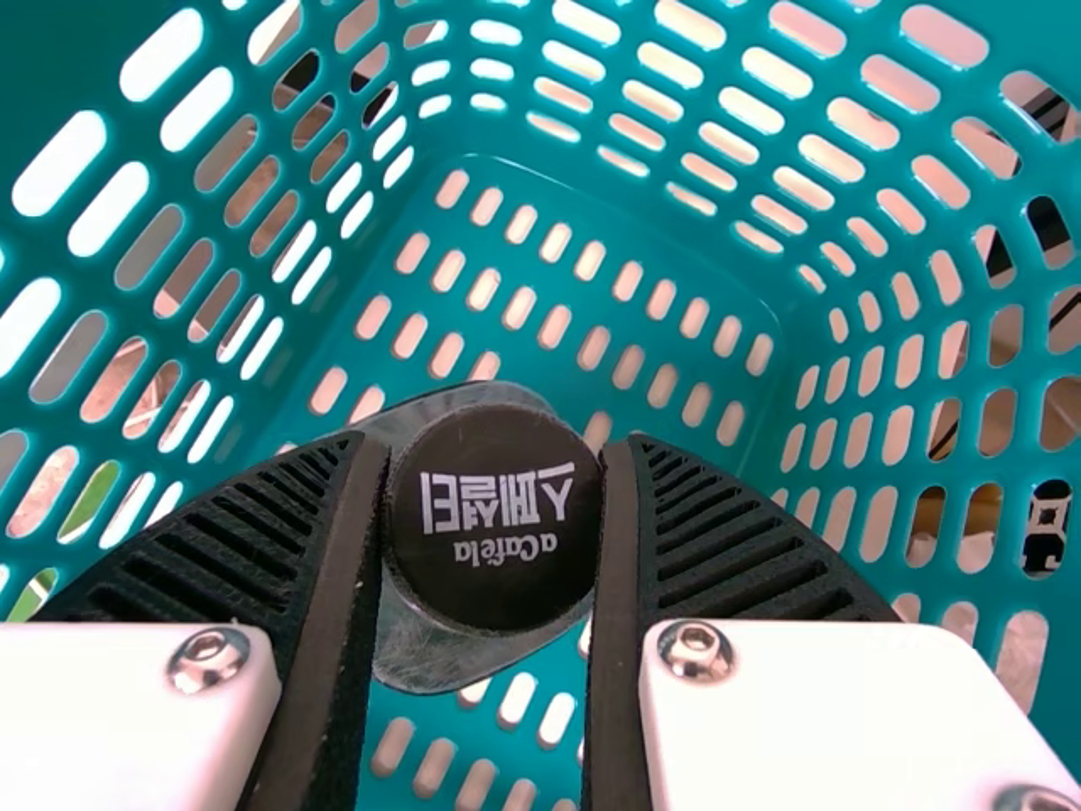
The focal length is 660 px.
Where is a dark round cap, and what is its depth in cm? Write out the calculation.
Location: (494, 490)
Edge pixels: (493, 404), (493, 631)
Span in pixels = 631 - 404 = 227 px
True span ~ 3.8 cm
Distance from the camera = focal length * true span / span in pixels = 660 * 3.8 / 227 = 11.0 cm
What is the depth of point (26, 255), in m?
0.139
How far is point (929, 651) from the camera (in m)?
0.068
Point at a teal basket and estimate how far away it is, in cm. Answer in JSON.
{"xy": [737, 227], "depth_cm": 29.5}
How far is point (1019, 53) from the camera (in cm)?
18.5
